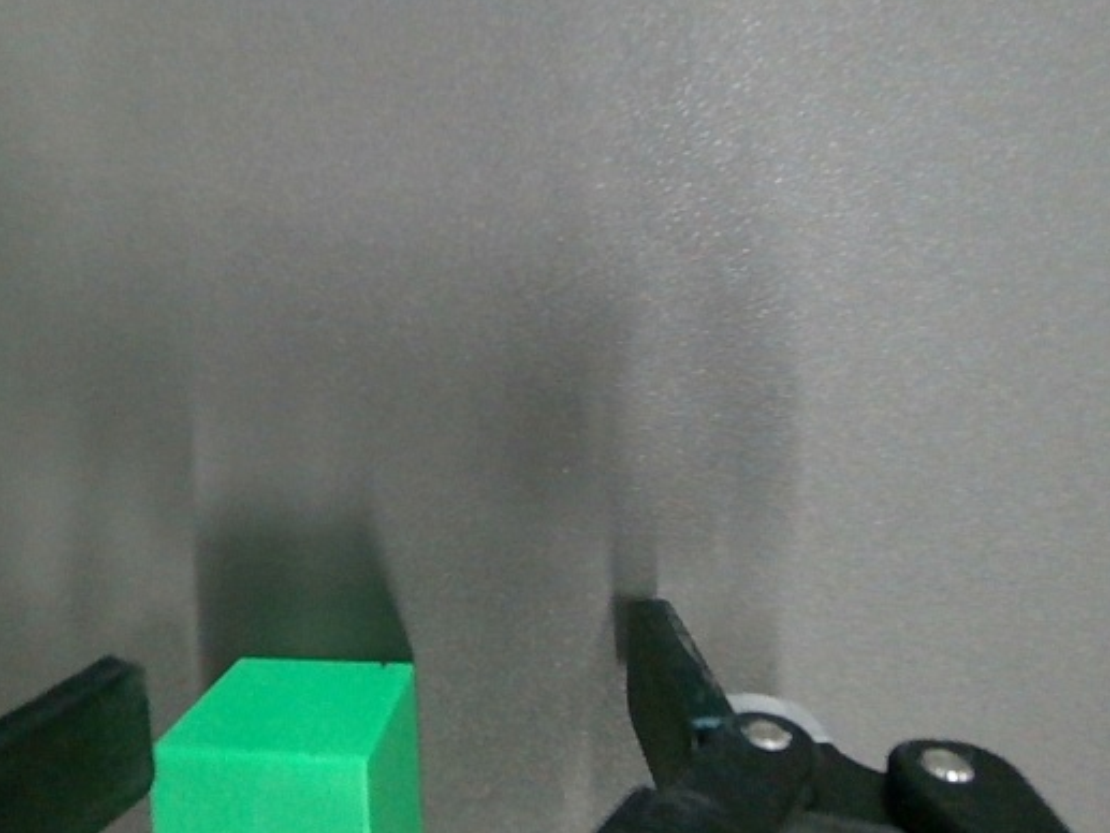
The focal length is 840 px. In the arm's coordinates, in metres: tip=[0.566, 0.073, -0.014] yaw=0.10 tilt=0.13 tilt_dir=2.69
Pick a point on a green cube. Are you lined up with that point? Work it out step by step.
Green cube: pixel (297, 754)
Going straight down, the gripper lands at: (388, 658)
Error right in the picture: about -0.005 m
Error up in the picture: about 0.003 m
Picture right, in the arm's axes = (cos(yaw), sin(yaw)) = (cos(0.10), sin(0.10)) = (0.995, 0.100)
Picture up, in the arm's axes = (-sin(yaw), cos(yaw)) = (-0.100, 0.995)
Move = error right * picture right + error up * picture up = -0.005 * (0.995, 0.100) + 0.003 * (-0.100, 0.995) = (-0.005, 0.002) m
New position = tip + move = (0.566, 0.073) + (-0.005, 0.002) = (0.561, 0.075) m
Distance to move = sqrt((-0.005)^2 + 0.002^2) = 0.005 m
Lined up (within 0.02 m)? 0.005 < 0.02, so yes
